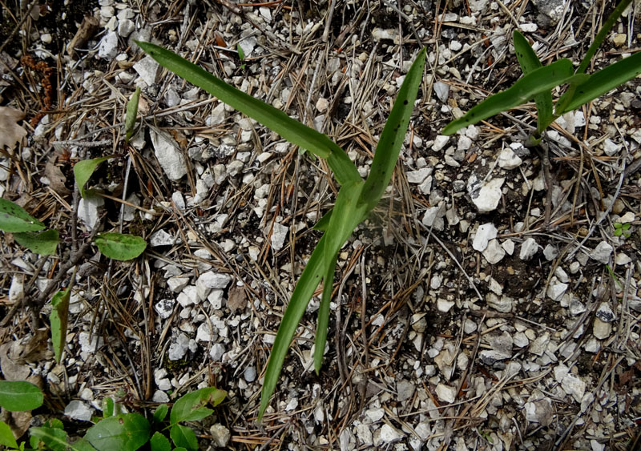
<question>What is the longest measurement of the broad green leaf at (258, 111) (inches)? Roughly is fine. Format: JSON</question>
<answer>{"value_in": 5}</answer>
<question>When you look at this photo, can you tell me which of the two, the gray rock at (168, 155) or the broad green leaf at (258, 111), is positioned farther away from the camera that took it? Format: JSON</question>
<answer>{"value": "gray rock"}</answer>
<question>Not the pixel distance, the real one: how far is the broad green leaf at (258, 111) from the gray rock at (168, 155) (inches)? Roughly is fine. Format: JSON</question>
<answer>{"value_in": 4}</answer>
